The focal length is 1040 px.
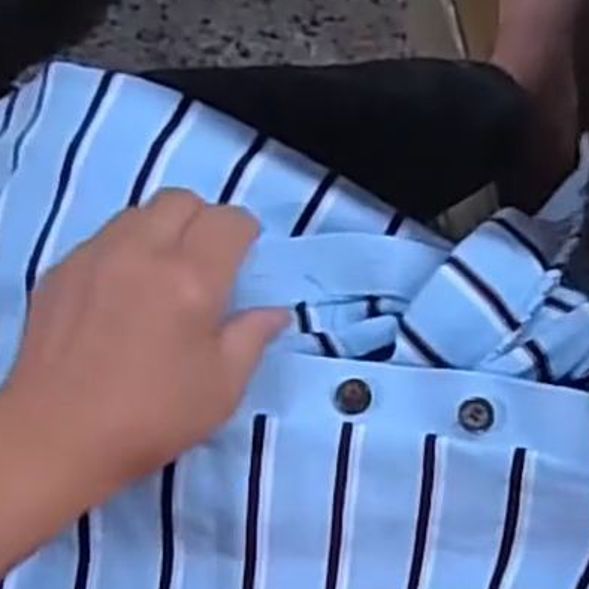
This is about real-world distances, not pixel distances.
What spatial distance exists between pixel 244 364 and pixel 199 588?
3.80 inches

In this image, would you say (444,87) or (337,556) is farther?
(444,87)

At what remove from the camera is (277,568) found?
0.410 metres

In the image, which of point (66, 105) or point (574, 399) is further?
point (66, 105)

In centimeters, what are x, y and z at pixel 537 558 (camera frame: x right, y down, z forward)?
(9.2, 10.0, 38.3)

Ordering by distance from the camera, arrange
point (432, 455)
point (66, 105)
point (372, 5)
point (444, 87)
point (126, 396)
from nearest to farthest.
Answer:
point (126, 396)
point (432, 455)
point (66, 105)
point (444, 87)
point (372, 5)

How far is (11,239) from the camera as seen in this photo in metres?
0.457

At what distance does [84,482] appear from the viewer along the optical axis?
353mm

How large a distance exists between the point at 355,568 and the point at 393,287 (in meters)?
0.115

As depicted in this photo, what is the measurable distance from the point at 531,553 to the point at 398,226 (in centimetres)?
15.1

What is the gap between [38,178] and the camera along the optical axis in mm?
454

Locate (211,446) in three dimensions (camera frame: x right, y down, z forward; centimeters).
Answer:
(-3.0, 5.7, 39.5)

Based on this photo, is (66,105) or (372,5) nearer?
(66,105)

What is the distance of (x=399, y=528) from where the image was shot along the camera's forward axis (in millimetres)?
400

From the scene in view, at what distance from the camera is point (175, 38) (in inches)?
40.54

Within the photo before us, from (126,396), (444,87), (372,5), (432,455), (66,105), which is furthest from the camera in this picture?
(372,5)

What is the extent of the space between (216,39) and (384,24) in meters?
0.163

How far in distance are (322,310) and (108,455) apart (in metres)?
0.116

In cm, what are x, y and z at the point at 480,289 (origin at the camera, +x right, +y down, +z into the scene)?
(7.5, -0.2, 41.3)

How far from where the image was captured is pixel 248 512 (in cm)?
40.5

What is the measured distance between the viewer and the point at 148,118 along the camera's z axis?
1.472 feet

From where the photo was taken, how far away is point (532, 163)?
72.0cm
